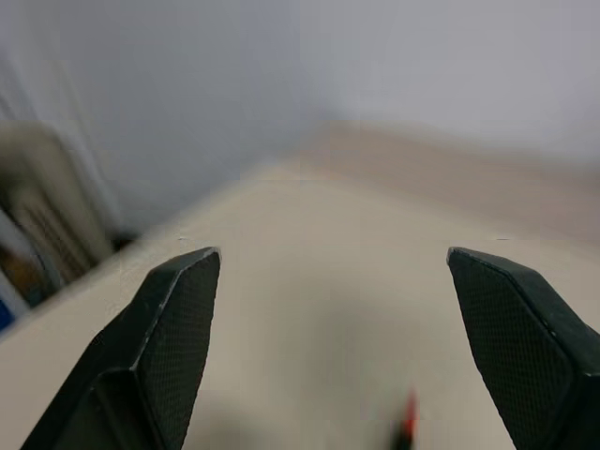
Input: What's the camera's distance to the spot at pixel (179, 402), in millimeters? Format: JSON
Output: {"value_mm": 69}
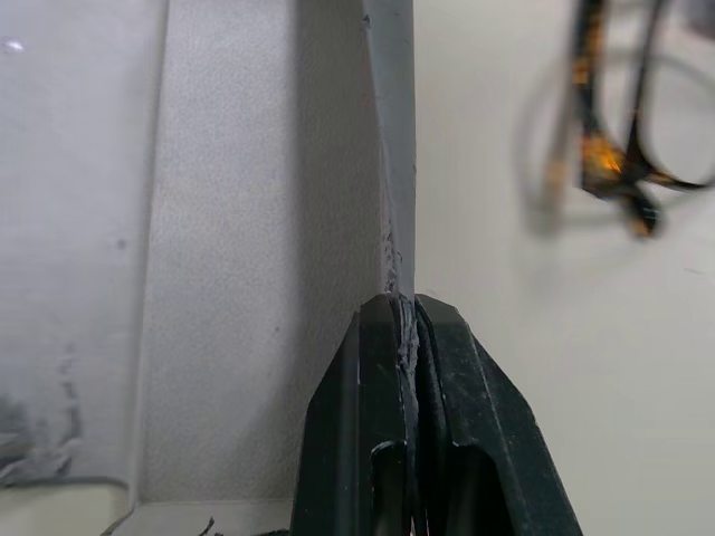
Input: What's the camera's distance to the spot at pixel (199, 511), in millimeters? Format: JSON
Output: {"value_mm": 91}
